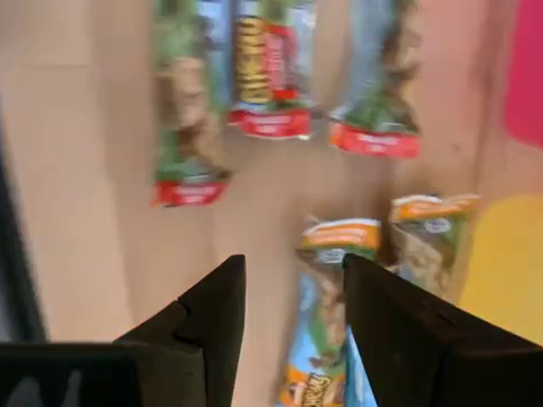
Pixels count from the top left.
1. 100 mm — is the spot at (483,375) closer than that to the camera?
yes
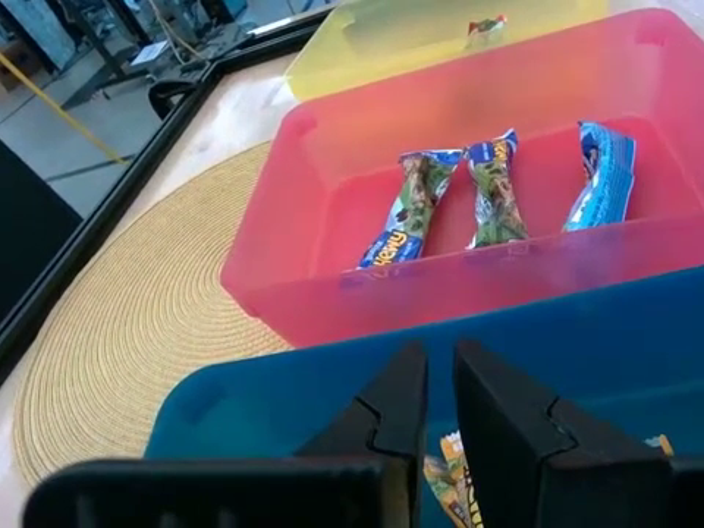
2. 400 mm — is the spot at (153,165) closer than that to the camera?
no
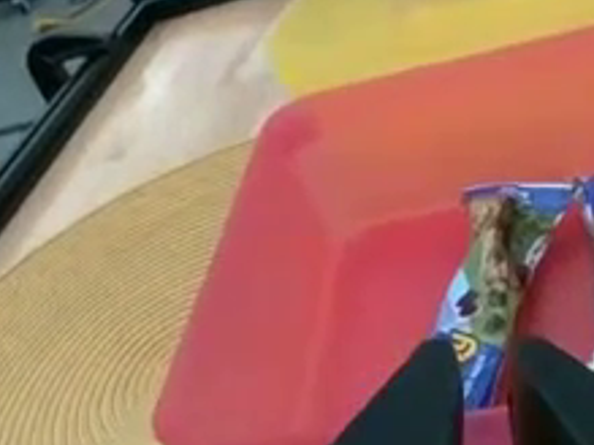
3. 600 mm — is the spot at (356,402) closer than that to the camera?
yes
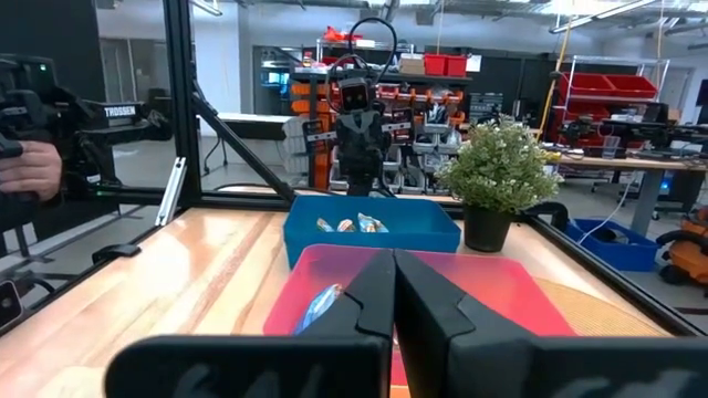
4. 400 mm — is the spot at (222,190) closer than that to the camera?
no
